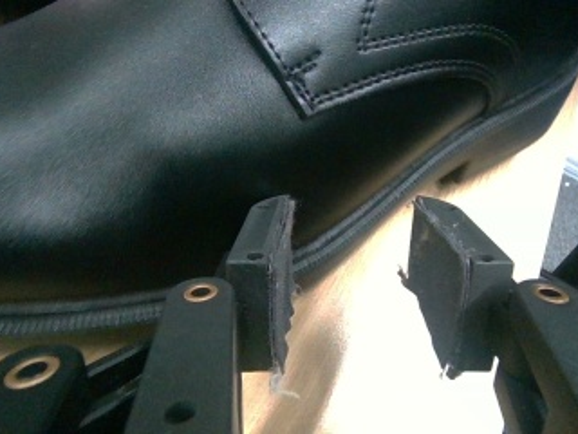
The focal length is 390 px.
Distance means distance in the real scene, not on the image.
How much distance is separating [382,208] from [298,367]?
6.3cm

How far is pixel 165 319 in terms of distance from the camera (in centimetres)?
6.5

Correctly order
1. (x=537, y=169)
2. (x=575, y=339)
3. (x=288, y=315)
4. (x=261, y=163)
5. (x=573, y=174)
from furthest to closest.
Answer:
(x=573, y=174) → (x=537, y=169) → (x=261, y=163) → (x=288, y=315) → (x=575, y=339)

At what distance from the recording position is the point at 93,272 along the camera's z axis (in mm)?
118

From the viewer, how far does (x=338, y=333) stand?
0.451 feet

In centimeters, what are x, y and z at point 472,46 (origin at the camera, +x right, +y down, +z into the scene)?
(6.2, -5.8, 12.9)

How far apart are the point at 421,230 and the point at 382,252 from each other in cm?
6.3

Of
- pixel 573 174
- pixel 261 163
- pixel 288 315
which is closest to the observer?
pixel 288 315

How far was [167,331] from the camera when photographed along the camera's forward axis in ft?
0.205

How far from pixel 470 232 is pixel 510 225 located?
0.108 metres

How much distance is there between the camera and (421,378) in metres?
0.132

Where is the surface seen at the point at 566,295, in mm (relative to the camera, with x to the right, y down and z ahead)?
(49, 14, 65)

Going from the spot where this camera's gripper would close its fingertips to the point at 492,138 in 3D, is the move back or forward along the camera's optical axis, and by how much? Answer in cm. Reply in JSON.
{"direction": "forward", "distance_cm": 4.6}

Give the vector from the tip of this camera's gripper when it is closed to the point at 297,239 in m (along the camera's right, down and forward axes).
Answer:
(-0.015, 0.000, 0.014)

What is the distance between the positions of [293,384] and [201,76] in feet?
0.326

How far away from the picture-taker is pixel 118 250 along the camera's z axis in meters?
0.118

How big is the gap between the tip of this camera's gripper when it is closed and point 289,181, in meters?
0.028

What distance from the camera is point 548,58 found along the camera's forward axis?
0.148 meters

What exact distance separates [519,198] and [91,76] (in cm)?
18.2

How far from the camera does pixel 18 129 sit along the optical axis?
112 mm

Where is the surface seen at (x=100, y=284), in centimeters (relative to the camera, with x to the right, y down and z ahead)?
(-5.6, 2.0, 12.1)

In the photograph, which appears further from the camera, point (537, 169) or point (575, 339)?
point (537, 169)

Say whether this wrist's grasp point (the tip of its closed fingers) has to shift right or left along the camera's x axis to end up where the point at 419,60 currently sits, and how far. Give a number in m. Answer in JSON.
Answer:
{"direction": "right", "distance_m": 0.025}

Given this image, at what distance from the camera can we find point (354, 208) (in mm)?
140

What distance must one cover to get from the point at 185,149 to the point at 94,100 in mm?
29

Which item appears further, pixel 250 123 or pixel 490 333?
pixel 250 123
